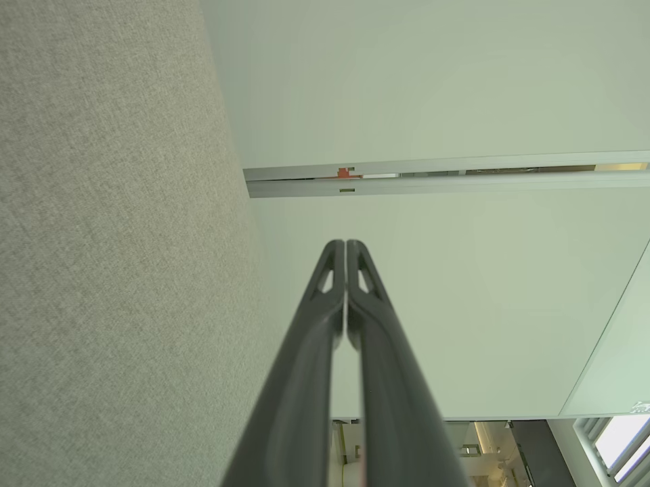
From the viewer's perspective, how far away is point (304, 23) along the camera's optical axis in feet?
1.887

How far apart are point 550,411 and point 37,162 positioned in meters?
1.485

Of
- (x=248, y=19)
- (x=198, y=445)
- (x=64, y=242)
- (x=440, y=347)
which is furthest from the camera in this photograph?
(x=440, y=347)

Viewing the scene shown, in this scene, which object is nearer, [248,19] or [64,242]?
[64,242]

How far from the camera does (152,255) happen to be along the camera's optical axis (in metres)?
0.229

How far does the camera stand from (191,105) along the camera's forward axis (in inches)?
11.37

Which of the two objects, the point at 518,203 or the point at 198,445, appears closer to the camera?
the point at 198,445

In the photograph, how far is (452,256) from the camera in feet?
2.743

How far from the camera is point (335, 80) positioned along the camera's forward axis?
2.046 feet

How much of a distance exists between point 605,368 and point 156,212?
1.339m

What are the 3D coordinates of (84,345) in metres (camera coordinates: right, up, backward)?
(-0.128, -0.054, -0.176)

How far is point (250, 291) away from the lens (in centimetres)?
42.4

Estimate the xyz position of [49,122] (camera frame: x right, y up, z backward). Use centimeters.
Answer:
(-13.3, 5.8, -15.5)

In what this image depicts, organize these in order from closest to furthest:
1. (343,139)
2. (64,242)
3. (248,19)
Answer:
(64,242) < (248,19) < (343,139)

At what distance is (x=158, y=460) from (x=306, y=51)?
638 mm

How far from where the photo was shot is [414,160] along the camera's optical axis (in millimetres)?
699

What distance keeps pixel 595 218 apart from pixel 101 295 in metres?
0.950

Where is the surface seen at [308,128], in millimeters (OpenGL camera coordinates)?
(-34, 242, -682)

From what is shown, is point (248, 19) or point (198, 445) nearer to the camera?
point (198, 445)

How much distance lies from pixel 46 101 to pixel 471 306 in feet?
3.232

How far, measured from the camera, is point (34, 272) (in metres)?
0.149

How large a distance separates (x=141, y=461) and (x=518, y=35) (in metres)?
0.757

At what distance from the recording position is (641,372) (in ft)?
3.273
